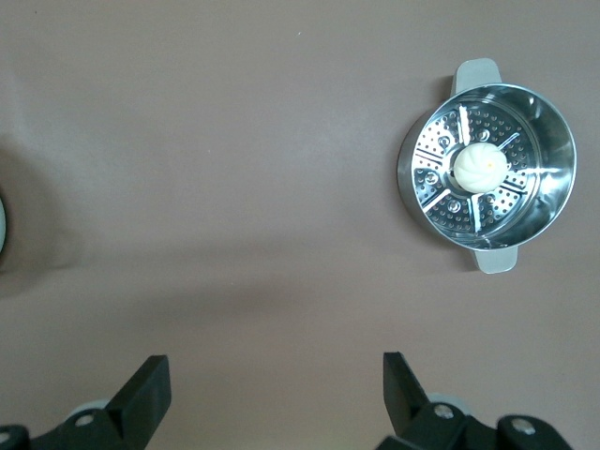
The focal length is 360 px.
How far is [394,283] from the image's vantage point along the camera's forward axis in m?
0.60

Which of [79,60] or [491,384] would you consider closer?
[79,60]

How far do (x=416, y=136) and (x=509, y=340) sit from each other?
0.39 meters

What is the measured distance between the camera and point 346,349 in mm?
615

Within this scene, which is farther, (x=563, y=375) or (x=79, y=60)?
(x=563, y=375)

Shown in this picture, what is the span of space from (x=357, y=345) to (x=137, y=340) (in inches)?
14.69

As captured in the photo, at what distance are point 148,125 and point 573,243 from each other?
0.72 metres

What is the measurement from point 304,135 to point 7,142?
18.61 inches

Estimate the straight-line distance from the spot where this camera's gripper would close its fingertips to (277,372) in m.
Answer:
0.49

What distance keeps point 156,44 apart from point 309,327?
1.692ft

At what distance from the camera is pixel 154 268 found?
598 mm

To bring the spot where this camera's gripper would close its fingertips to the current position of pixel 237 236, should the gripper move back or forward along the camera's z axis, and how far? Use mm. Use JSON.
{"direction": "forward", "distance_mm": 429}

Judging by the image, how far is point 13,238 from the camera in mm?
590

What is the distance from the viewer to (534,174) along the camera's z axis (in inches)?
22.53

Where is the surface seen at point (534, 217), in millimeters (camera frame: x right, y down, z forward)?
(363, -13, 562)

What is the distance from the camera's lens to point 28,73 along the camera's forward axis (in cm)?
56.2

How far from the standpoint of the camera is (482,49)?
0.56 metres

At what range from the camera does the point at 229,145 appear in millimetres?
577

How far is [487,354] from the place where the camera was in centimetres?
61.9

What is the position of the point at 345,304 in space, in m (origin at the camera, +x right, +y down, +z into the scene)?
(0.072, 0.130, 0.607)

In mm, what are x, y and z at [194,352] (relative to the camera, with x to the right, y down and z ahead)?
(-183, 215, 613)

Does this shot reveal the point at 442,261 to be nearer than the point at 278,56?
No

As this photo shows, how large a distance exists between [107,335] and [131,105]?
1.253 ft

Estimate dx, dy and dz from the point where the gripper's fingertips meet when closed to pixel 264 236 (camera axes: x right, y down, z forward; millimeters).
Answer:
(-50, -43, 429)

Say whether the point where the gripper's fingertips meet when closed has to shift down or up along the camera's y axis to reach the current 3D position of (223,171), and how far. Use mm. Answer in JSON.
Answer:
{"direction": "up", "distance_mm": 148}
